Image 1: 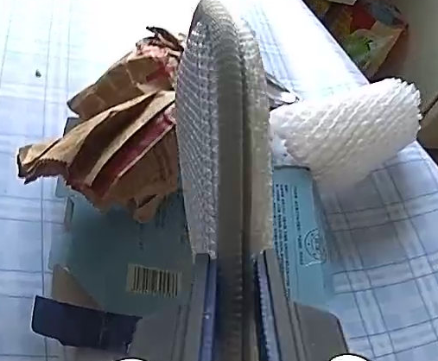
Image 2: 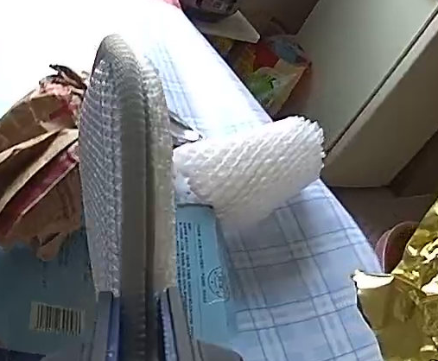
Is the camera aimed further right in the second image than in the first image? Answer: yes
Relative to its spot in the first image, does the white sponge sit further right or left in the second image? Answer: left
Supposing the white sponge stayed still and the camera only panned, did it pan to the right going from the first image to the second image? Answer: yes
